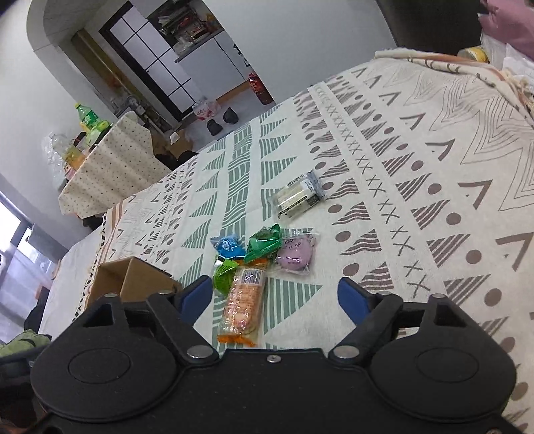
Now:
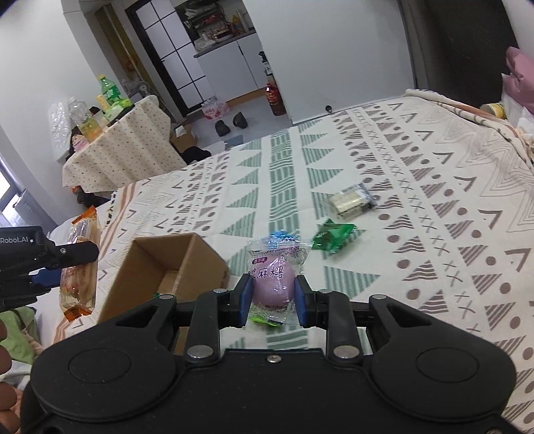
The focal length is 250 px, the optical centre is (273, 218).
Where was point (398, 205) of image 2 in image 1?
[353, 191]
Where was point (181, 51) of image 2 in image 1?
[163, 58]
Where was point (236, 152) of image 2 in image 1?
[203, 155]
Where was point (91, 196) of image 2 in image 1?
[93, 219]
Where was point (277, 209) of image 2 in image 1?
[230, 213]
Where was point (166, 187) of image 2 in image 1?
[146, 202]
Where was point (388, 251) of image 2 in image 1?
[335, 254]
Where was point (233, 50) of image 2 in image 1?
[212, 47]
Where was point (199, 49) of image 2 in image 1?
[179, 53]
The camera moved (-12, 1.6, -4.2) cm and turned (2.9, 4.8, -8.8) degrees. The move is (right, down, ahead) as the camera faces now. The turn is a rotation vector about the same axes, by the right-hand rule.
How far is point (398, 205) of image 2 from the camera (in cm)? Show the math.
Match in image 1: (353, 191)
Lens distortion: too large to triangulate
Depth by eye ≈ 36.6 cm
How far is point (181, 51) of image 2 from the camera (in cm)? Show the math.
Match in image 1: (163, 58)
Lens distortion: too large to triangulate
Depth by eye ≈ 258.7 cm
